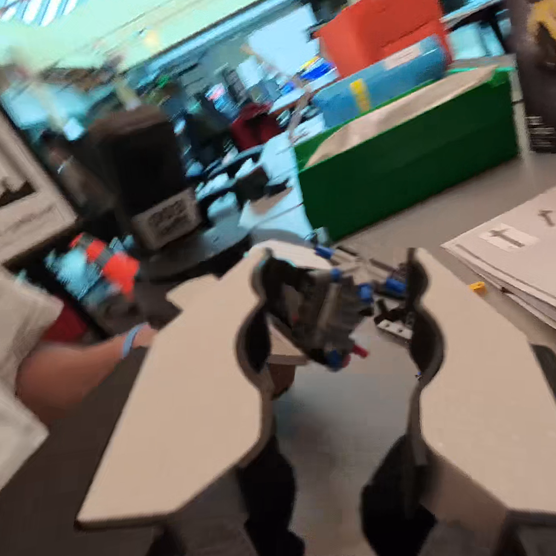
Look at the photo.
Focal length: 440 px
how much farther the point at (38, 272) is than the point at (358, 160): 0.298m
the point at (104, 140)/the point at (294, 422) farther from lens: the point at (294, 422)
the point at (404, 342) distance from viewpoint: 0.325m
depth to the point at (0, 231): 0.755m
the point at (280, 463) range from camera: 0.279m
